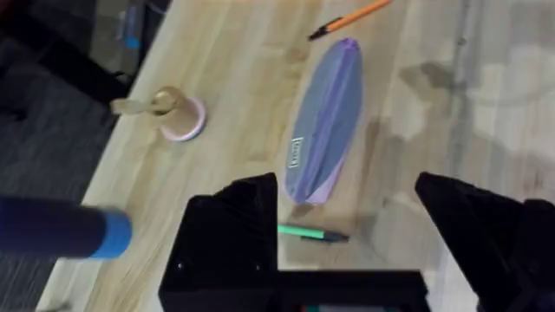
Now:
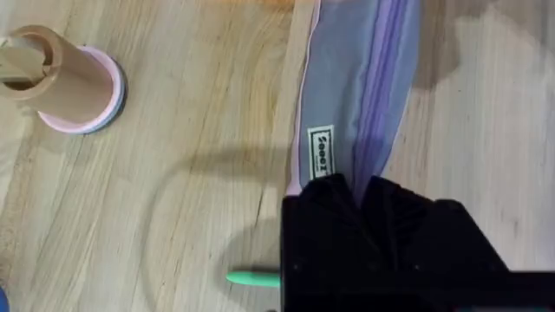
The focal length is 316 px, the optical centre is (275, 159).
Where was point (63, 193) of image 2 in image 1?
[167, 172]
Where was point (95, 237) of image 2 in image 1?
[180, 196]
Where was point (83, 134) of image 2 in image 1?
[181, 141]
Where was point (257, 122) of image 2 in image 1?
[274, 139]
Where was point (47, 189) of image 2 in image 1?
[159, 169]
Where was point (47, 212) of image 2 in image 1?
[158, 182]
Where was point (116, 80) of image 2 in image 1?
[201, 113]
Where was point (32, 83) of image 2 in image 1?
[166, 112]
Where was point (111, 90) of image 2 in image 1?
[198, 118]
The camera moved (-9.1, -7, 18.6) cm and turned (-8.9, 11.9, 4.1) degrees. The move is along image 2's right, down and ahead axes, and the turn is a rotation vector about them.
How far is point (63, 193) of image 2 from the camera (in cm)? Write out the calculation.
Match in image 1: (167, 172)
Lens distortion: small
Corrected for the turn = (167, 172) rotated by (8.9, -11.9, -4.1) degrees = (86, 132)
Shift in y = 132 - 193 = -61 px
Pixels from centre = 132 - 159 = -27 px
Depth = (focal length * move down - pixels from centre * move ahead) / shift = (316 * (-7) - (-27) * 18.6) / (-61) = (-2212 - (-502.2)) / (-61) = -1709.8 / (-61) = 28.0 cm
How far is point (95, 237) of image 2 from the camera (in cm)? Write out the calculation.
Match in image 1: (180, 196)
Lens distortion: small
Corrected for the turn = (180, 196) rotated by (8.9, -11.9, -4.1) degrees = (105, 157)
Shift in y = 157 - 237 = -80 px
Pixels from centre = 157 - 159 = -2 px
Depth = (focal length * move down - pixels from centre * move ahead) / shift = (316 * (-7) - (-2) * 18.6) / (-80) = (-2212 - (-37.2)) / (-80) = -2174.8 / (-80) = 27.2 cm
